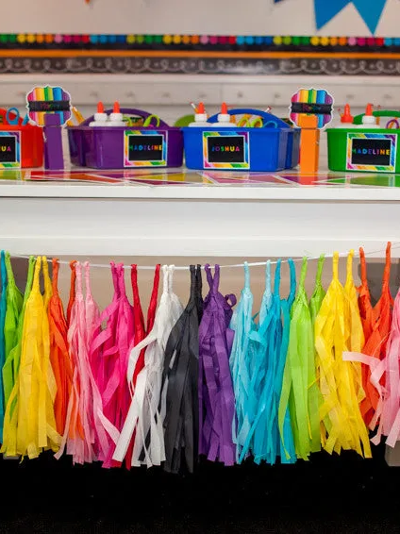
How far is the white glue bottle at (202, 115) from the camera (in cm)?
172.7
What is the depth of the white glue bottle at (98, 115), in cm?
174.0
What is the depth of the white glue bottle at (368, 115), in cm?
179.0
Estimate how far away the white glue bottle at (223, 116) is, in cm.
171.7
